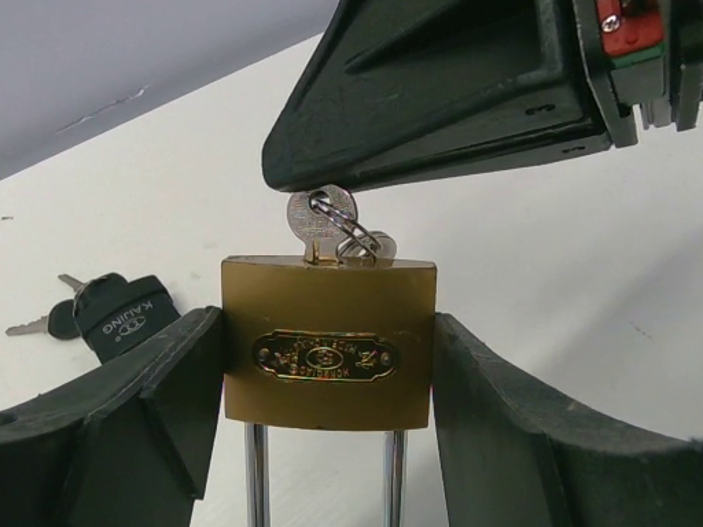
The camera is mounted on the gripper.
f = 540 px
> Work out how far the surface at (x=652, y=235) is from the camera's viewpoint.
34.1 cm.
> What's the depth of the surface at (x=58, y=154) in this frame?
52.3 cm.
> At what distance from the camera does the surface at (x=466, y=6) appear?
10.1 cm.
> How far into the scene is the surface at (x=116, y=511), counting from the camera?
7.7 cm.
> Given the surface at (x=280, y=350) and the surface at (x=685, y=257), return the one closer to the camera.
The surface at (x=280, y=350).
